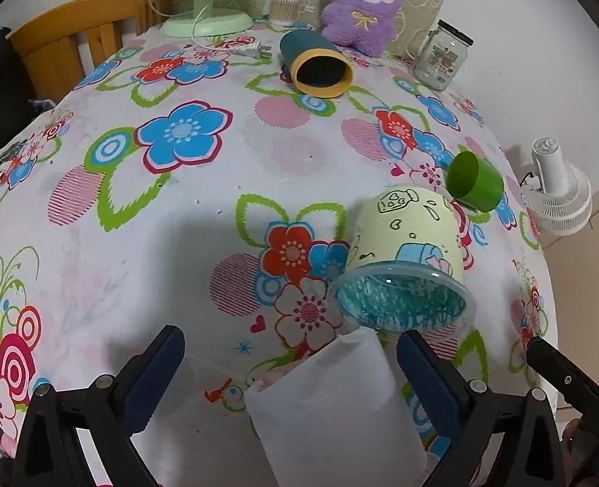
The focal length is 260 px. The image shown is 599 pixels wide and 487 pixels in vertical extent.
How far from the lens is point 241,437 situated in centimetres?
10.6

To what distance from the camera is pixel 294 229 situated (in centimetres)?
16.9

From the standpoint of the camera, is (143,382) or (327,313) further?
(327,313)

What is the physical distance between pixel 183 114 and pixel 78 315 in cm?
18.7

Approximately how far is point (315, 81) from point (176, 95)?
0.155 m

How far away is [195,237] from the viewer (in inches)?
5.92

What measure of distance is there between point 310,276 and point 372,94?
0.262 m

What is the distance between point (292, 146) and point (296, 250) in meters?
0.094

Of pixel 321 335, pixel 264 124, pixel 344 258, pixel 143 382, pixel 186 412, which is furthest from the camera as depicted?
pixel 264 124

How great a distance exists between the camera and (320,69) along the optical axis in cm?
25.6

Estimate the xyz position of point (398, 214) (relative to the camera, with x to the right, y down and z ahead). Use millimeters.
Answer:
(49, -15, 120)

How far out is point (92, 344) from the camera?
0.344ft

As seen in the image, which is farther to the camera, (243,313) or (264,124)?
(264,124)

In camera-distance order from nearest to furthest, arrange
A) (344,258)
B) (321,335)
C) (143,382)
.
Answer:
(143,382), (321,335), (344,258)

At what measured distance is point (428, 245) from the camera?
0.102 metres

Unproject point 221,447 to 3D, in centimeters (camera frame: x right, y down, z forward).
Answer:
(-4.1, 10.9, 10.0)

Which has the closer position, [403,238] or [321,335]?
[403,238]

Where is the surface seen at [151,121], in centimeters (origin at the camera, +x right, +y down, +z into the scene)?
(-13.4, -11.4, 18.7)

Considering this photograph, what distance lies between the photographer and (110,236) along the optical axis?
0.136m

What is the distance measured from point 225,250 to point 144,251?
5.3 centimetres

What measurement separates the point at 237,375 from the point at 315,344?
0.047 meters

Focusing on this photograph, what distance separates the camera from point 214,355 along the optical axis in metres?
0.124

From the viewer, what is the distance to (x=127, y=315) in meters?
0.120
